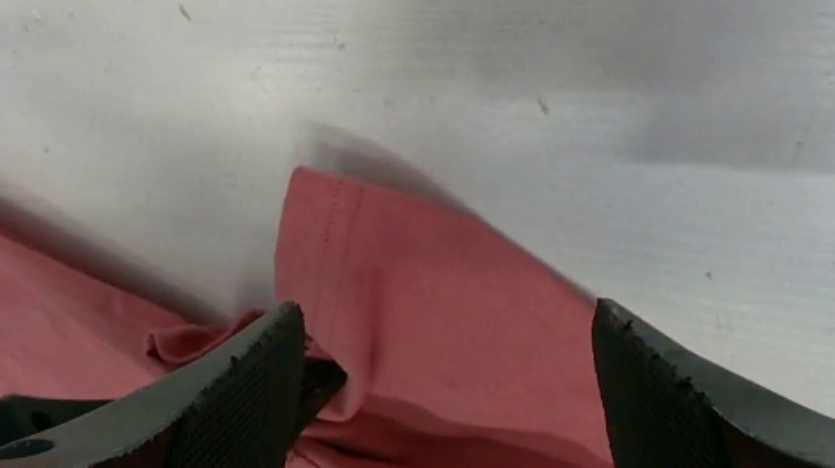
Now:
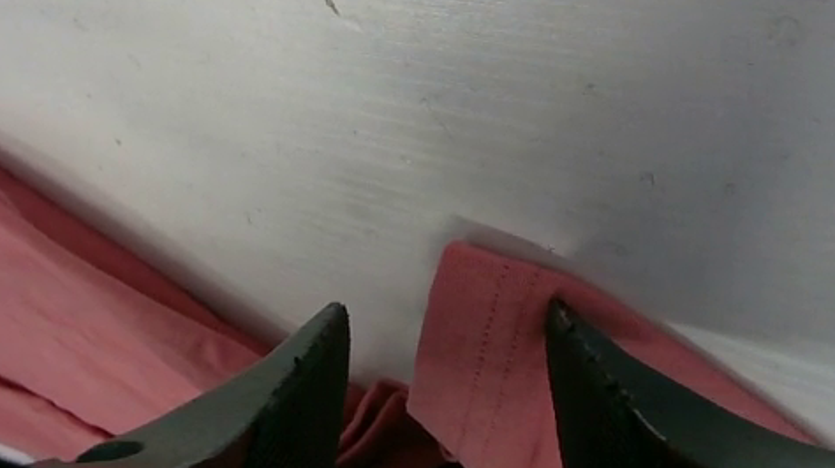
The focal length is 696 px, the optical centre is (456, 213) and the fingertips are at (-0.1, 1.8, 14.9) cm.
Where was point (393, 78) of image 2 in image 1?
[230, 59]
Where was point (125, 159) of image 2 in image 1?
[52, 163]
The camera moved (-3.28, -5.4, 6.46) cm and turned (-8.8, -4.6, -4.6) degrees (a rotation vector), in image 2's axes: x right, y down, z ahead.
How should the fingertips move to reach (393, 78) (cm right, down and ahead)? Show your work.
In image 1: (230, 59)
Lens distortion: small
With the camera's turn undone = (230, 59) rotated by (8.8, 4.6, 4.6) degrees = (299, -69)
Disparity in y = -69 - 78 = -147 px
Pixels from centre = -69 - 213 = -282 px
Depth = (focal length * move down - pixels from centre * move ahead) / disparity = (696 * (-5.4) - (-282) * 6.46) / (-147) = (-3758.4 - (-1821.72)) / (-147) = -1936.68 / (-147) = 13.2 cm
Right of the camera = (x - centre x) * depth / focal length = (393 - 456) * 13.2 / 696 = -1.2 cm
Down from the camera = (y - centre y) * depth / focal length = (78 - 213) * 13.2 / 696 = -2.6 cm
Offset = (right, down, depth) - fingertips = (-1.2, -2.6, 13.2) - (-0.1, 1.8, 14.9) = (-1.1, -4.4, -1.7) cm
Would the fingertips close on that exact spot? no
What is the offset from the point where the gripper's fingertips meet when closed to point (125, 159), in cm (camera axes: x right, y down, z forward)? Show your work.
In image 1: (52, 163)
Lens distortion: small
With the camera's turn undone = (52, 163) rotated by (8.8, 4.6, 4.6) degrees = (124, 28)
Disparity in y = 28 - 159 = -131 px
Pixels from centre = 28 - 213 = -185 px
Depth = (focal length * move down - pixels from centre * move ahead) / disparity = (696 * (-5.4) - (-185) * 6.46) / (-131) = (-3758.4 - (-1195.1)) / (-131) = -2563.3 / (-131) = 19.6 cm
Right of the camera = (x - centre x) * depth / focal length = (125 - 456) * 19.6 / 696 = -9.3 cm
Down from the camera = (y - centre y) * depth / focal length = (159 - 213) * 19.6 / 696 = -1.5 cm
Offset = (right, down, depth) - fingertips = (-9.3, -1.5, 19.6) - (-0.1, 1.8, 14.9) = (-9.2, -3.3, 4.7) cm
Would the fingertips close on that exact spot? no
